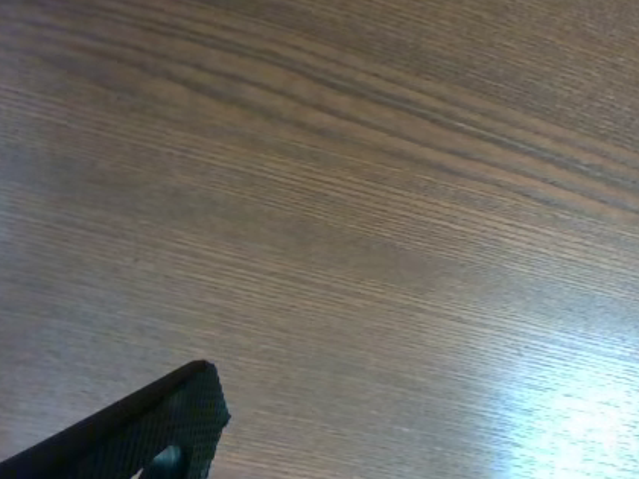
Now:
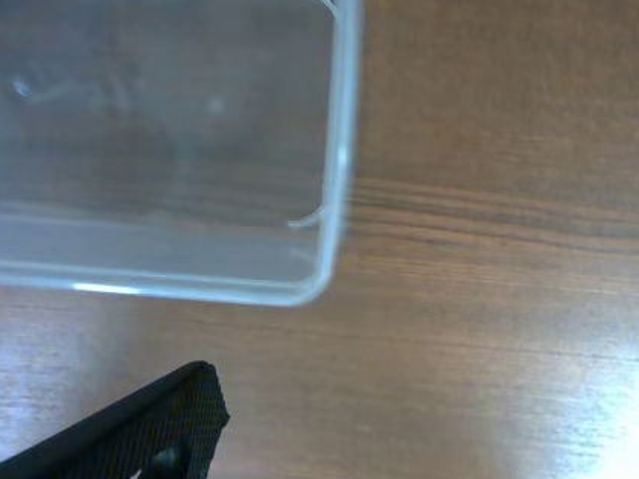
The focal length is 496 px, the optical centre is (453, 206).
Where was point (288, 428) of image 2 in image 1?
[298, 416]
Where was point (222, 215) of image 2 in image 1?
[264, 106]
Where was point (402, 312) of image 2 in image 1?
[487, 286]
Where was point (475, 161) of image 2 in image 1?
[627, 106]
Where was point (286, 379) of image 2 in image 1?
[309, 352]
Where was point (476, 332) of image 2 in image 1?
[573, 326]
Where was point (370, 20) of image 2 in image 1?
out of view
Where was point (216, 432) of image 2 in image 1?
on the gripper
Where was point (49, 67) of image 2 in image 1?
out of view
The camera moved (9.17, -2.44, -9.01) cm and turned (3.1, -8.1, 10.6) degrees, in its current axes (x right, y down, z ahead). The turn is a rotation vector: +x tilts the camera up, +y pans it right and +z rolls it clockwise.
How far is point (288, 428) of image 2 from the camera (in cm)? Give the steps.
Same point in image 1: (298, 416)
Lens distortion: small
Without the rotation = (298, 416) rotated by (-3.1, 8.1, -10.6) degrees = (412, 461)
Parallax in x = 412 - 288 = 124 px
Pixels from centre = 412 - 453 = -41 px
Depth = (focal length * move right - pixels from centre * move ahead) / parallax = (496 * 9.17 - (-41) * (-9.01)) / 124 = (4548.32 - 369.41) / 124 = 4178.91 / 124 = 33.7 cm
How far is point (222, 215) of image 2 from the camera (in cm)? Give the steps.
Same point in image 1: (264, 106)
Lens distortion: small
Without the rotation = (264, 106) rotated by (-3.1, 8.1, -10.6) degrees = (330, 165)
Parallax in x = 330 - 222 = 108 px
Pixels from centre = 330 - 453 = -123 px
Depth = (focal length * move right - pixels from centre * move ahead) / parallax = (496 * 9.17 - (-123) * (-9.01)) / 108 = (4548.32 - 1108.23) / 108 = 3440.09 / 108 = 31.9 cm
